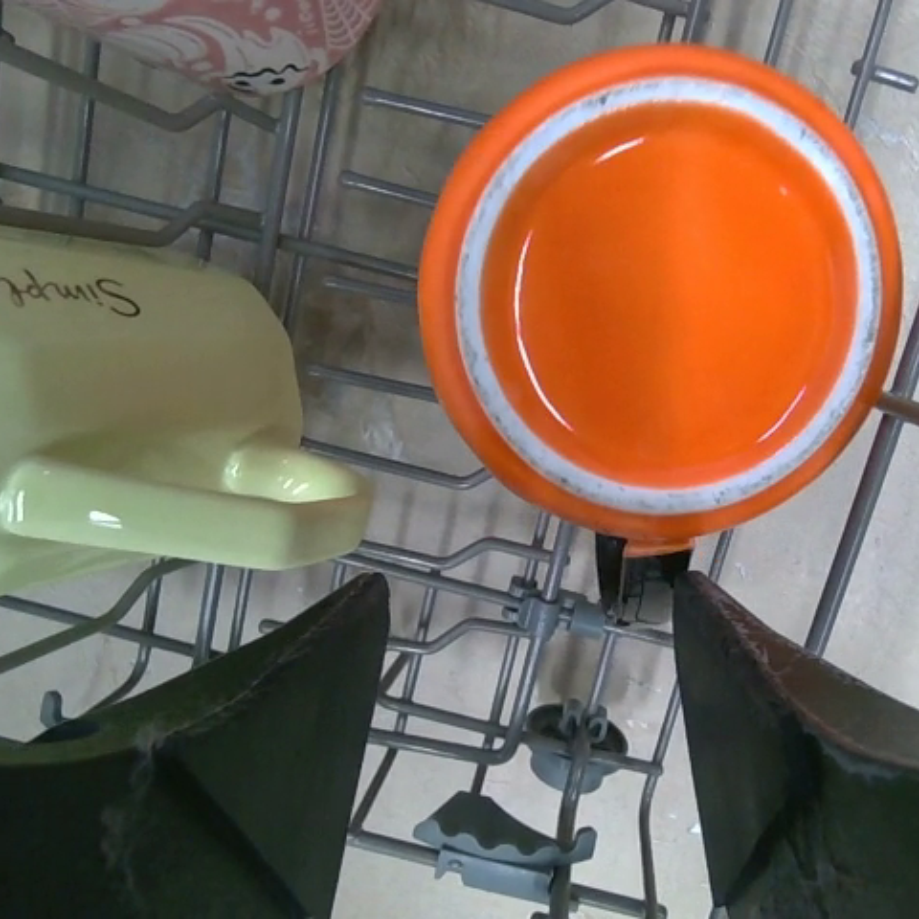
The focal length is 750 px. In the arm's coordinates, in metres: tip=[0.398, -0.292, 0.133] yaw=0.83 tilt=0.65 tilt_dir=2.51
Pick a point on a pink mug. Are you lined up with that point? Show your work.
Pink mug: at (244, 46)
Spot straight below the gripper: (568, 477)
Error right in the image ≈ -0.071 m
Error up in the image ≈ 0.115 m
Image right, in the arm's axes = (cos(yaw), sin(yaw)) = (cos(0.83), sin(0.83)) = (0.675, 0.738)
Image up, in the arm's axes = (-sin(yaw), cos(yaw)) = (-0.738, 0.675)
Move = error right × image right + error up × image up = -0.071 × (0.675, 0.738) + 0.115 × (-0.738, 0.675) = (-0.133, 0.025) m
Target = tip + move = (0.398, -0.292) + (-0.133, 0.025) = (0.265, -0.267) m
Distance to move = √((-0.133)² + 0.025²) = 0.135 m
Lined up (within 0.02 m)? 0.135 ≥ 0.02, so no
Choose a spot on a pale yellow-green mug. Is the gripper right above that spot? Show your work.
Pale yellow-green mug: at (125, 403)
Spot straight below the gripper: (568, 477)
Error right in the image ≈ -0.083 m
Error up in the image ≈ 0.036 m
Image right, in the arm's axes = (cos(yaw), sin(yaw)) = (cos(0.83), sin(0.83)) = (0.675, 0.738)
Image up, in the arm's axes = (-sin(yaw), cos(yaw)) = (-0.738, 0.675)
Move = error right × image right + error up × image up = -0.083 × (0.675, 0.738) + 0.036 × (-0.738, 0.675) = (-0.083, -0.037) m
Target = tip + move = (0.398, -0.292) + (-0.083, -0.037) = (0.315, -0.329) m
Distance to move = √((-0.083)² + (-0.037)²) = 0.091 m
Lined up (within 0.02 m)? 0.091 ≥ 0.02, so no
